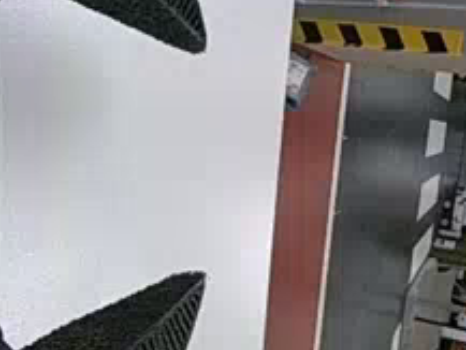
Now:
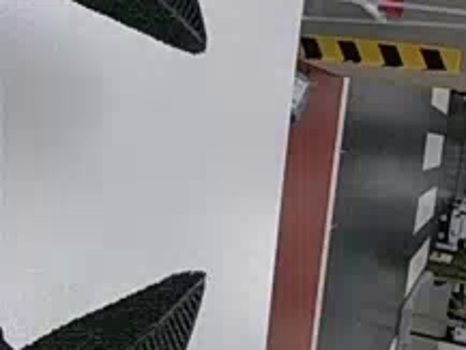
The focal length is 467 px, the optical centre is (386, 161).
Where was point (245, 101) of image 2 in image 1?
[234, 69]
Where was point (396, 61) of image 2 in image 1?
[397, 44]
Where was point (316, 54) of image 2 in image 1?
[316, 38]
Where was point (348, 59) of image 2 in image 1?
[350, 42]
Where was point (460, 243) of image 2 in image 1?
[464, 230]
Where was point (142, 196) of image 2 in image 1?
[124, 162]
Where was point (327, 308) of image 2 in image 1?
[331, 294]
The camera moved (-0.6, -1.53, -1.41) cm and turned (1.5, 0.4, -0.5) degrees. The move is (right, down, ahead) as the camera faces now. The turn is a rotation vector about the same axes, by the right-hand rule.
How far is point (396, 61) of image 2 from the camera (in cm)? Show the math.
In image 1: (397, 44)
Lens distortion: small
Corrected for the turn = (397, 44) rotated by (-1.5, -0.4, 0.5) degrees = (395, 57)
Shift in y = 57 − 61 = -4 px, too small to triangulate
Depth by eye ≈ 202.8 cm
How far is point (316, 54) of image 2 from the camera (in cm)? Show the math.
In image 1: (316, 38)
Lens distortion: small
Corrected for the turn = (316, 38) rotated by (-1.5, -0.4, 0.5) degrees = (314, 50)
Shift in y = 50 − 54 = -4 px, too small to triangulate
Depth by eye ≈ 211.9 cm
